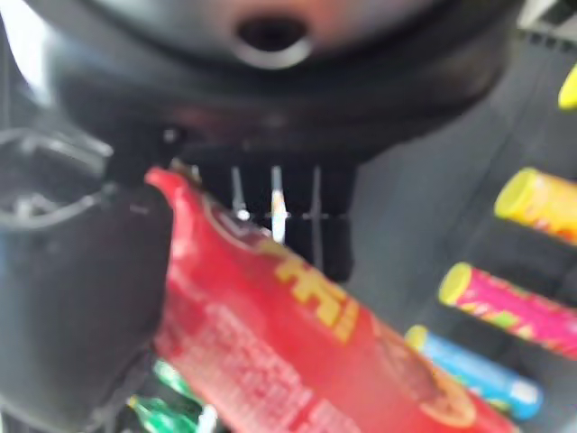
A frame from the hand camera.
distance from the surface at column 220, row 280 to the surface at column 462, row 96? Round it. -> 7 cm
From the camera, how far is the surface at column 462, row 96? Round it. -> 6 cm
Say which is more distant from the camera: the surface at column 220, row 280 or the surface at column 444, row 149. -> the surface at column 444, row 149
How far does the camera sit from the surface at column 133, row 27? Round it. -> 4 cm
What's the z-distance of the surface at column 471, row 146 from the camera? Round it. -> 49 cm
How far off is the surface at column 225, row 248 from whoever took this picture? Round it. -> 9 cm
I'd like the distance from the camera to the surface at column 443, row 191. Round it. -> 53 cm
